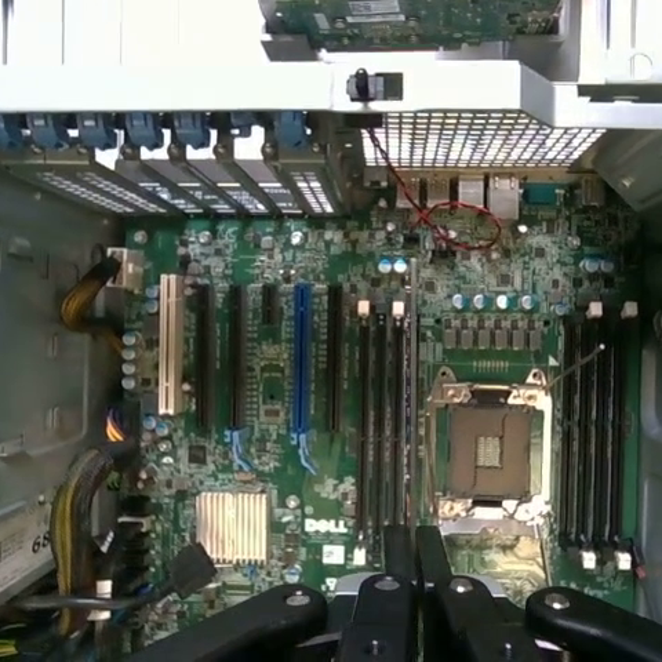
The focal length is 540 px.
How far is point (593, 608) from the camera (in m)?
0.09
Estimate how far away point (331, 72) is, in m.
0.19
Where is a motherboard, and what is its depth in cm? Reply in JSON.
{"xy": [337, 378], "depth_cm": 33.5}
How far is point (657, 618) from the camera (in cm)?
30.8
